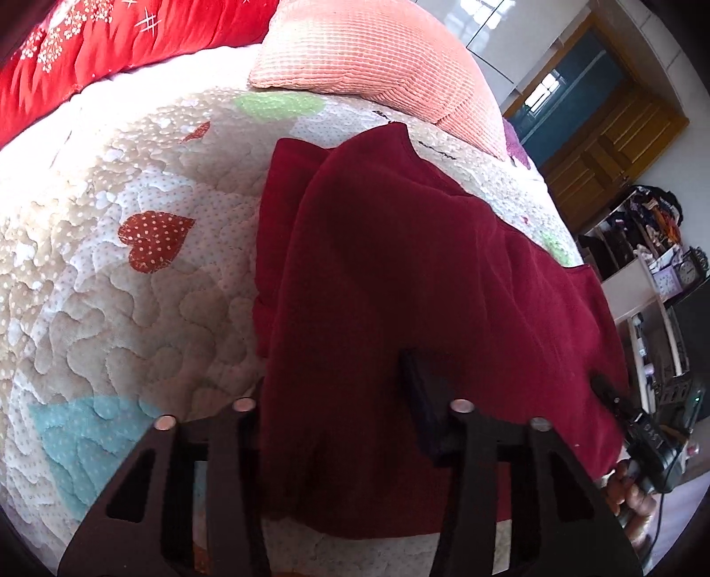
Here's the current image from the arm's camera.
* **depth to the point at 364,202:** 5.1 inches
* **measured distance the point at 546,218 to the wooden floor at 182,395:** not found
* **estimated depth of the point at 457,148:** 13.6 inches
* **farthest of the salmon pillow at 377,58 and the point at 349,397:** the salmon pillow at 377,58
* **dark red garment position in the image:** 400,284
